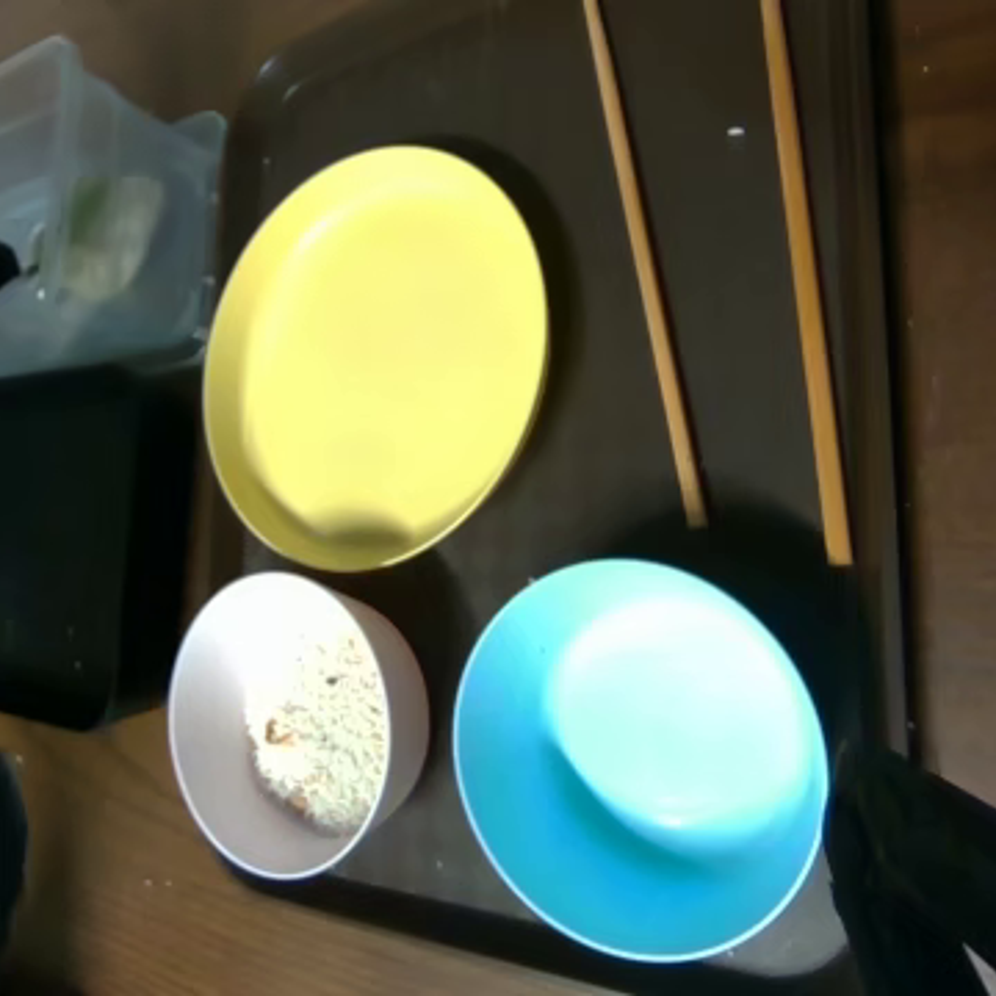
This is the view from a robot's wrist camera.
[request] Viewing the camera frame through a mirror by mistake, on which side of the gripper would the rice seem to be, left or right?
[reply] right
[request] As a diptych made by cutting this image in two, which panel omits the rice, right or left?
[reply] right
